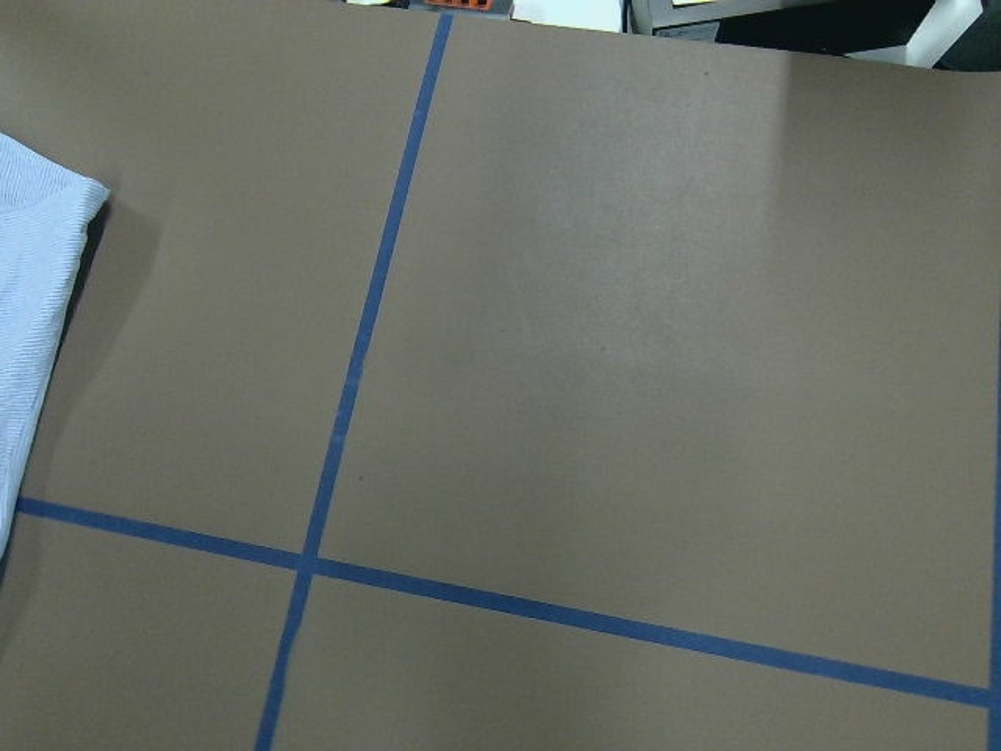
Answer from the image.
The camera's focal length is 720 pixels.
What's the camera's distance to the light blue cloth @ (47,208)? 19.6 in
